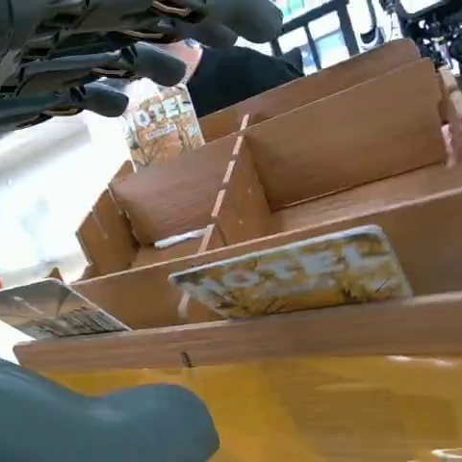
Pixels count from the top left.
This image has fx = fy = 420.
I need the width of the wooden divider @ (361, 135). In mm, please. About 51 mm.
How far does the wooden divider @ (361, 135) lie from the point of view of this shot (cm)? 22.6 cm.
